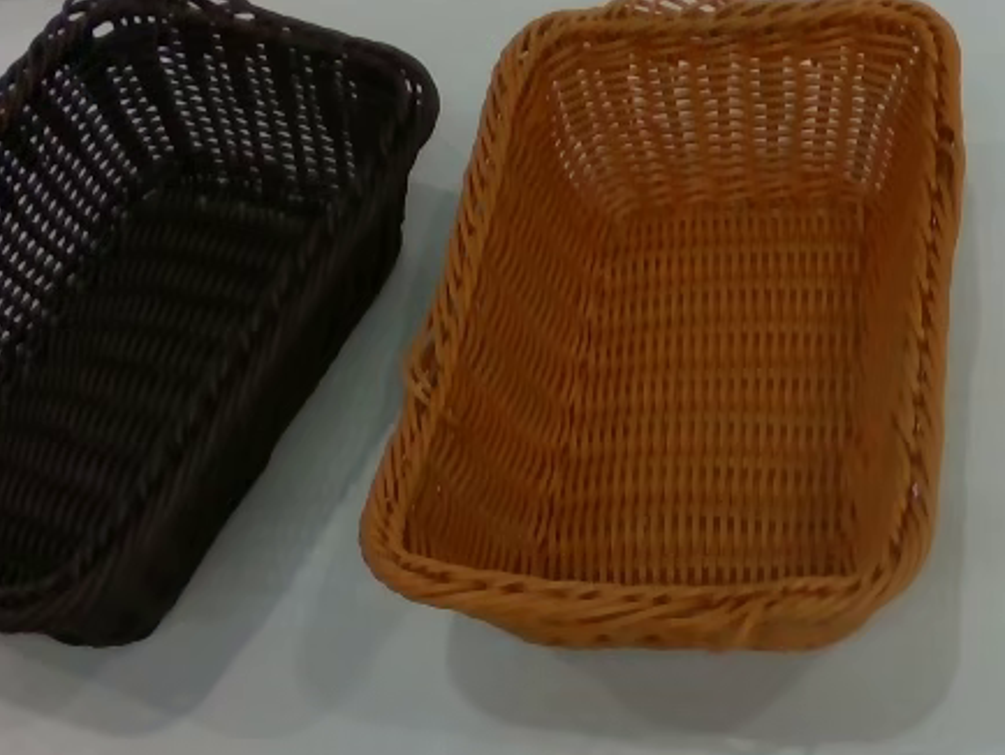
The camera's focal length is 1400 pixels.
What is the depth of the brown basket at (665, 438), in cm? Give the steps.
True size ~ 19.1 cm
Edges: (435, 298), (946, 338)
Size in pixels = sqrt((946 - 435)**2 + (338 - 298)**2) = 513 px
Depth = focal length * true size / size in pixels = 1400 * 19.1 / 513 = 52.1 cm
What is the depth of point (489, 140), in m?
0.572
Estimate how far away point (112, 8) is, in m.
0.655
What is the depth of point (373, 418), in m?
0.605
